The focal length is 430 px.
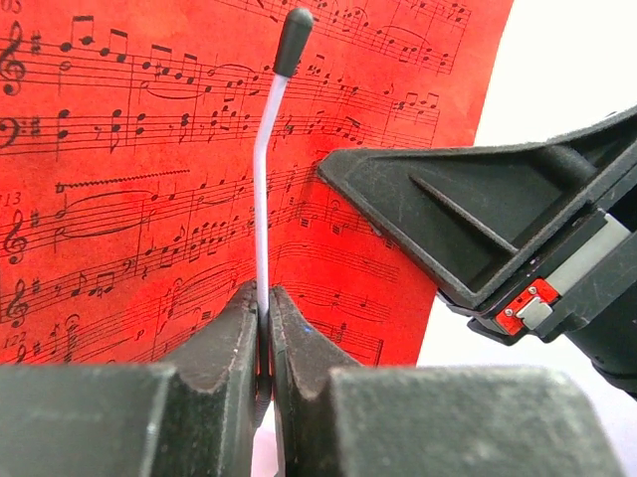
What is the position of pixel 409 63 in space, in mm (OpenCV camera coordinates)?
(36, -71, 180)

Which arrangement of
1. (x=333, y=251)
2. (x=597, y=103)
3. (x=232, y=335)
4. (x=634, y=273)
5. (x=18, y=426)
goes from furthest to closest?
(x=597, y=103) → (x=333, y=251) → (x=634, y=273) → (x=232, y=335) → (x=18, y=426)

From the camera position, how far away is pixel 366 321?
8.27 inches

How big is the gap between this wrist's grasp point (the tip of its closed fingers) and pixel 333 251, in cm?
6.3

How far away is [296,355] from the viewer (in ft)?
0.277

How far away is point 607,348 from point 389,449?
172mm

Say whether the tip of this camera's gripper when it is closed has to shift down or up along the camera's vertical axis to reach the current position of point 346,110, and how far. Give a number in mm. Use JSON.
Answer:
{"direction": "up", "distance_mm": 73}

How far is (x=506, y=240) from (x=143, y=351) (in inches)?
5.51

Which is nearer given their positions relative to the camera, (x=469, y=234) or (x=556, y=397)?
(x=556, y=397)

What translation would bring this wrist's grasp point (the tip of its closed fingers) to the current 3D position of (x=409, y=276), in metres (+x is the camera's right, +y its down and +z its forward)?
(0.059, -0.002, 0.050)

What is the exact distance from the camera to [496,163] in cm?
17.4

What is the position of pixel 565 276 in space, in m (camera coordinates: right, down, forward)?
(0.080, 0.012, 0.148)

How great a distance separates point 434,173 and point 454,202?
1.4 centimetres

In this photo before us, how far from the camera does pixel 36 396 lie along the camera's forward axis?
3.0 cm

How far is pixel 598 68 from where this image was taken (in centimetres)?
57.9

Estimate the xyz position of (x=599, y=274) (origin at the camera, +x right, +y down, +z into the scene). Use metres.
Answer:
(0.087, 0.011, 0.143)

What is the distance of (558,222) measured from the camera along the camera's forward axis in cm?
15.7

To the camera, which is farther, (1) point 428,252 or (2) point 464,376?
(1) point 428,252

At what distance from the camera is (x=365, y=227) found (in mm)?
195

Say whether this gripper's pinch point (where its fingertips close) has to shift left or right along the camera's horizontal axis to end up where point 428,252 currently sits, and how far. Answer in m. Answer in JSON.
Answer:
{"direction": "right", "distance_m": 0.061}

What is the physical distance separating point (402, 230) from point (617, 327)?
0.081m

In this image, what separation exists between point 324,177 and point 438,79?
61 mm

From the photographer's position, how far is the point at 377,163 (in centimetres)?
18.1

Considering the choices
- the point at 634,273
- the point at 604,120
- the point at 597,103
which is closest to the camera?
the point at 634,273

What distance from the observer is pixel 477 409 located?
33mm

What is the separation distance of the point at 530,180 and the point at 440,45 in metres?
0.065

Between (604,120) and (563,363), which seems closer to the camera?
(604,120)
